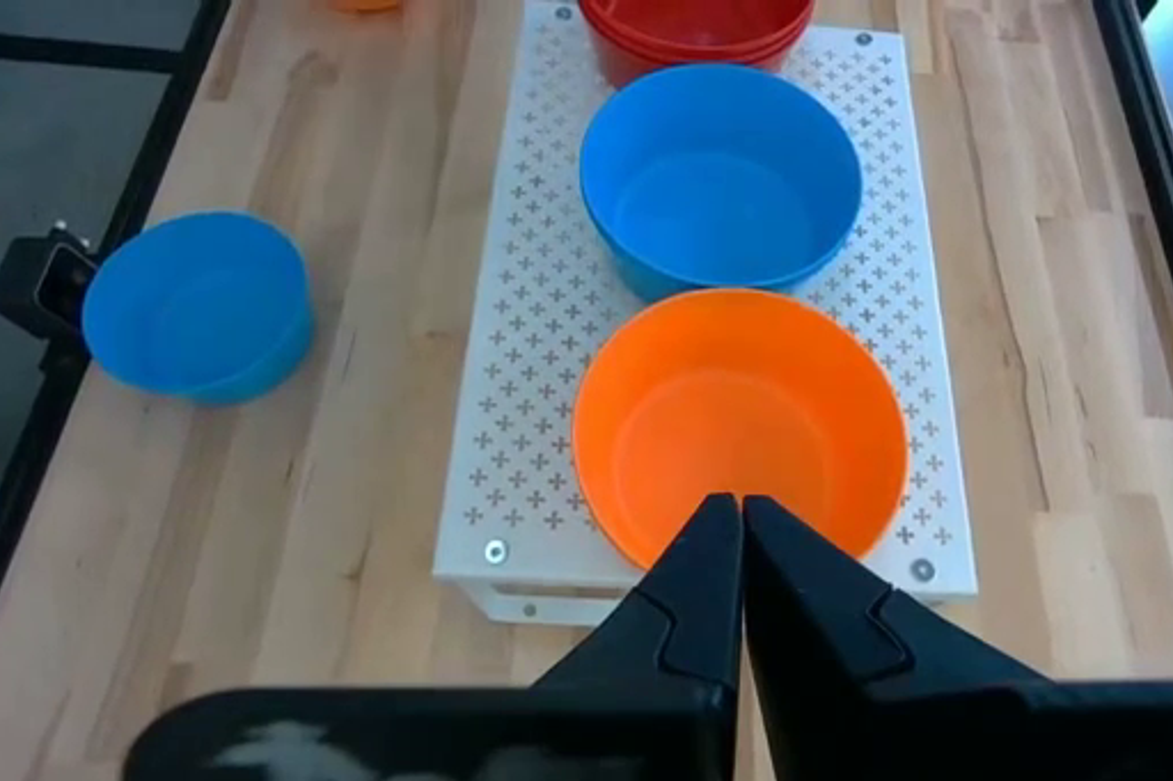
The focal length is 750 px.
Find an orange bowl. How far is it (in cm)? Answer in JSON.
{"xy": [738, 401], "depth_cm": 29.6}
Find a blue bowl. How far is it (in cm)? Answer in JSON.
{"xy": [722, 175], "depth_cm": 35.8}
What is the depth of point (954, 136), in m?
0.583
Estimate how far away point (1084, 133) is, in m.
0.597
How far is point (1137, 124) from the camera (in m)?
0.598
